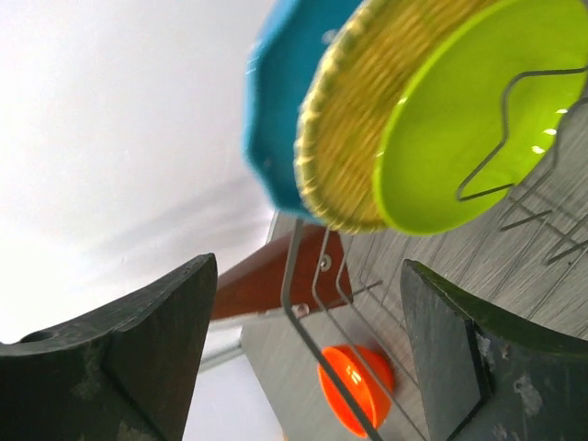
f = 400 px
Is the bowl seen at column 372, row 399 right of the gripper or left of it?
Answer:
Right.
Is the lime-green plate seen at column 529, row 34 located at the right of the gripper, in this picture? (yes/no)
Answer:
Yes.
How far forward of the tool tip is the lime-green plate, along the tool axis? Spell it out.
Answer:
Eleven centimetres.
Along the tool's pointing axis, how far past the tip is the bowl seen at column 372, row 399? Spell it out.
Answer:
Five centimetres.
